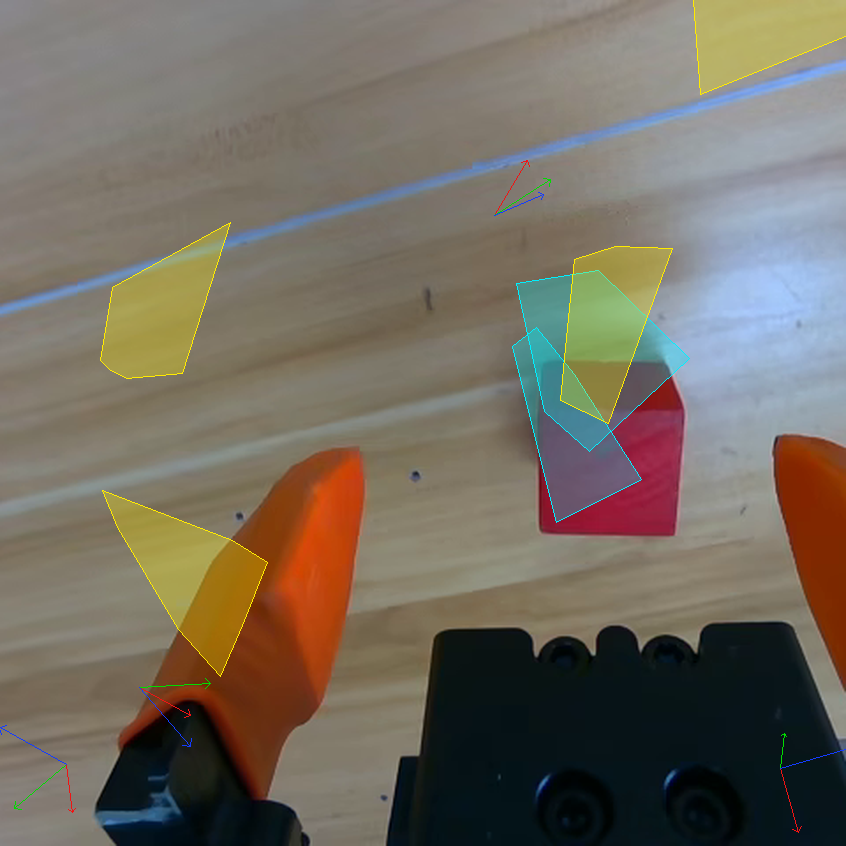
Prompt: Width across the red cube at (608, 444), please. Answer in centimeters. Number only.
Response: 4.0

